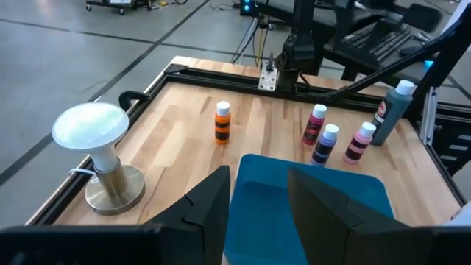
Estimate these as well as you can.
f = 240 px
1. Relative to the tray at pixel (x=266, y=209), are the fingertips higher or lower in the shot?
higher
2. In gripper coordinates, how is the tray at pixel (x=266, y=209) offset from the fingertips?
right 1.7 inches, down 8.7 inches, forward 10.5 inches
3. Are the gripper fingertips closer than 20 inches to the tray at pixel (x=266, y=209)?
yep
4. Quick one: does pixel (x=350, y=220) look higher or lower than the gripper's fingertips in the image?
lower
